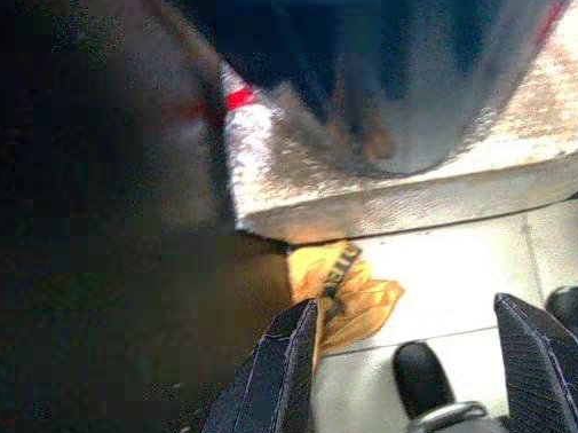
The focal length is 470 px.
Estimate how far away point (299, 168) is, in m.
0.42
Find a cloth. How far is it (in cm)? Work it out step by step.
Position in the image: (356, 302)
Endpoints: (326, 245), (367, 337)
Size in the image = sqrt((367 - 326)^2 + (337 - 245)^2) = 101 px
True size: about 13.9 cm
Depth = focal length * true size / size in the image = 470 * 13.9 / 101 = 64.7 cm
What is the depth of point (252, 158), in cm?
42.3
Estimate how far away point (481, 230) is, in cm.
66.0
